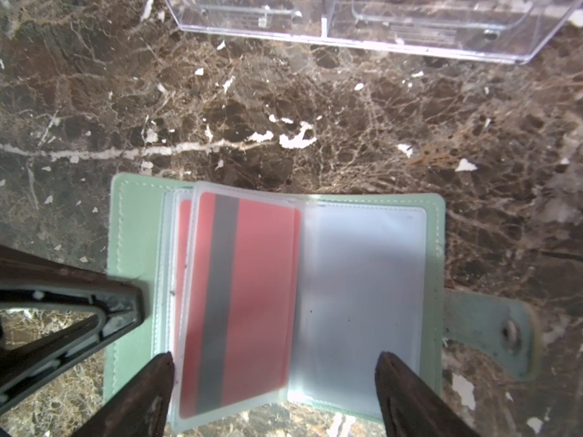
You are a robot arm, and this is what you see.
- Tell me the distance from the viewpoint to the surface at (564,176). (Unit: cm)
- I'd estimate 12.1 centimeters.
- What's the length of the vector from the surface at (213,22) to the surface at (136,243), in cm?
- 14.3 centimeters or so.
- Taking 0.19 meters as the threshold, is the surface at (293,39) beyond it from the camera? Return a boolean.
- false
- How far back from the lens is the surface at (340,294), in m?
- 0.124 meters.
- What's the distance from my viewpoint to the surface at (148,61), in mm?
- Around 166 millimeters.
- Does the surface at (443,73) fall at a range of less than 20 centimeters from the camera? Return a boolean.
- true
